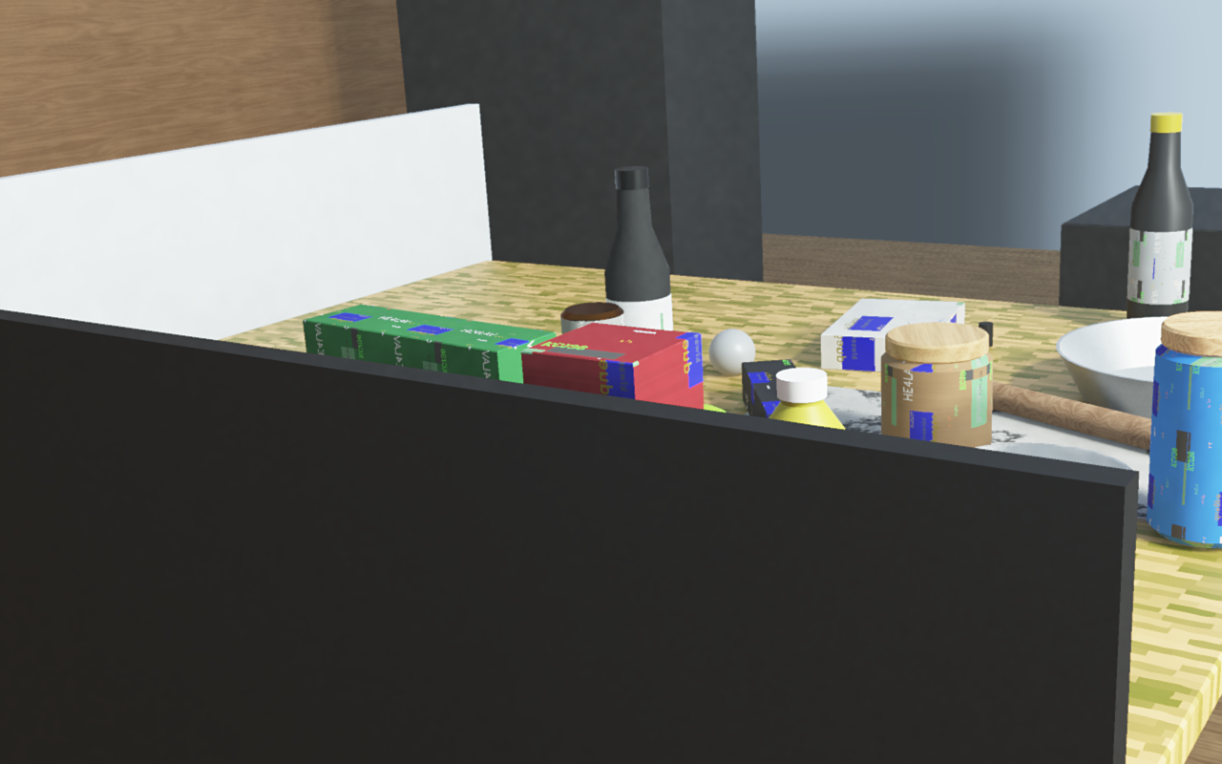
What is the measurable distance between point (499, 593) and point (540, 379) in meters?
0.118

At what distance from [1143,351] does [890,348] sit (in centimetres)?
37.9

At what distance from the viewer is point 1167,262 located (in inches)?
56.33

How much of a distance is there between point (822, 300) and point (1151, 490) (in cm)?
79.4

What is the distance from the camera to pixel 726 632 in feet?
2.214

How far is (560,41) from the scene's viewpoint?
131.81 inches

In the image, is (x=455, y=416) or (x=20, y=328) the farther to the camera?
(x=20, y=328)

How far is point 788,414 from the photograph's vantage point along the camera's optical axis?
83.9 centimetres

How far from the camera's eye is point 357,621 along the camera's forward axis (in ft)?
2.736

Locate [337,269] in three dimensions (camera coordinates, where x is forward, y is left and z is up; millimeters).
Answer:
(1870, 366, 150)

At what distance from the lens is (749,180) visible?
3579mm

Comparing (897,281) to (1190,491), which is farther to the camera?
(897,281)

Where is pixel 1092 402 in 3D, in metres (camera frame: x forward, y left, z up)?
(1.244, -0.428, -0.018)

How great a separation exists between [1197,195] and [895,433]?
2.373 meters

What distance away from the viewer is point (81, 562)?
99.5 cm

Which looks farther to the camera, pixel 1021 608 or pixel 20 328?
pixel 20 328

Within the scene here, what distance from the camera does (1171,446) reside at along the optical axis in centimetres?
93.4
